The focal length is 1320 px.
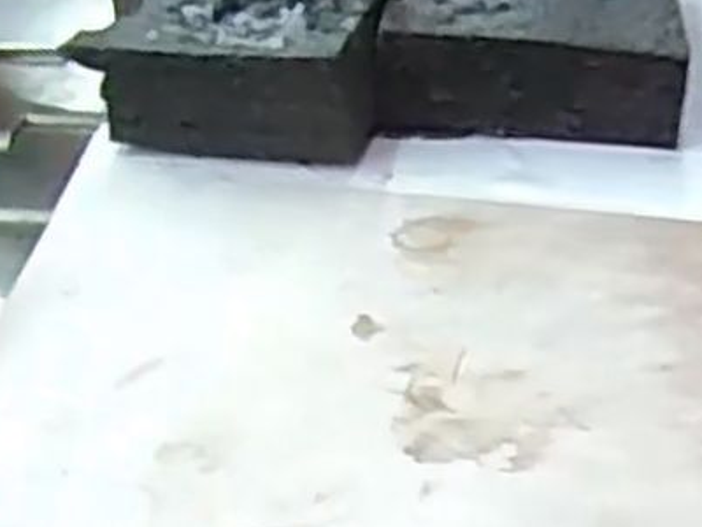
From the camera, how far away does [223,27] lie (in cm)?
39.4

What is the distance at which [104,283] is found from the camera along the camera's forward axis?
1.162ft

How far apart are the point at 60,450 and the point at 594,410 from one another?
0.403ft

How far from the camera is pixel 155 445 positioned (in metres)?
0.304

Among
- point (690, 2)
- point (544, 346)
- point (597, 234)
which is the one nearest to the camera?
point (544, 346)

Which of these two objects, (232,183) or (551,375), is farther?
(232,183)

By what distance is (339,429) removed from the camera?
303mm

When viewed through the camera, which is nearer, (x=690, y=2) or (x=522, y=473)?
(x=522, y=473)

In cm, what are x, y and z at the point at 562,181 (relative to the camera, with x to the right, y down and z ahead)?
(6.0, -2.3, 37.1)

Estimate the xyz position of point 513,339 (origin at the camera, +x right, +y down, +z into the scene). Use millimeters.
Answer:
(40, 19, 322)

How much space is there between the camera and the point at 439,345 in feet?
1.058

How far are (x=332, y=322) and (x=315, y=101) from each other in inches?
2.79

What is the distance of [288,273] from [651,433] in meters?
0.108

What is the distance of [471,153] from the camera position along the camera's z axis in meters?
0.384

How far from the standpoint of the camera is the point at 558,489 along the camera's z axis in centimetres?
28.2

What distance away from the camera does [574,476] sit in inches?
11.18

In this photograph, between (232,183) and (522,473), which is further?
(232,183)

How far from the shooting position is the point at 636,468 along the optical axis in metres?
0.284

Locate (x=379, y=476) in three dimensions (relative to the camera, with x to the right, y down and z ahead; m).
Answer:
(0.006, 0.047, 0.291)

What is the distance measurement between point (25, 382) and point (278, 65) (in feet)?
0.360

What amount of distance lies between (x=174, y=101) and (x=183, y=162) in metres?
0.020

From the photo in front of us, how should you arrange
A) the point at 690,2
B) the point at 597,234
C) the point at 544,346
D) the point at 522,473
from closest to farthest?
the point at 522,473 → the point at 544,346 → the point at 597,234 → the point at 690,2

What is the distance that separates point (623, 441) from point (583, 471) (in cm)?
1.4
